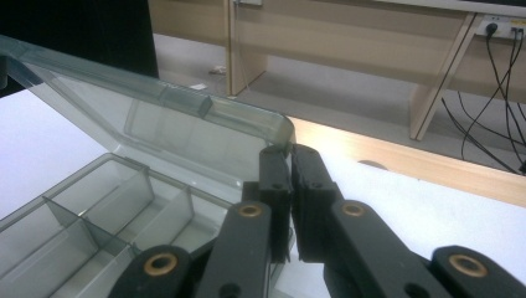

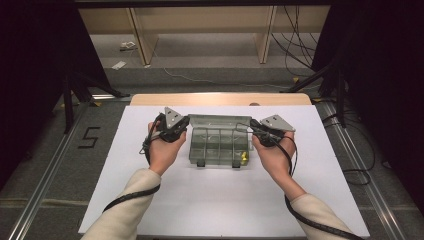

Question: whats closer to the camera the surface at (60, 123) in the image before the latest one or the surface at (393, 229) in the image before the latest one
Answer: The surface at (393, 229) in the image before the latest one

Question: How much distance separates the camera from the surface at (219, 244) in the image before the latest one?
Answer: 5.8 cm

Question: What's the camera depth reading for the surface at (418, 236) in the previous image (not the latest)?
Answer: 24.9 cm

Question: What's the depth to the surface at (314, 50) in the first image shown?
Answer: 155.6 cm

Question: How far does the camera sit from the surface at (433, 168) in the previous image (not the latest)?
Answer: 36.0 cm

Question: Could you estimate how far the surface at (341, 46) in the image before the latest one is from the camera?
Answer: 148.4 cm

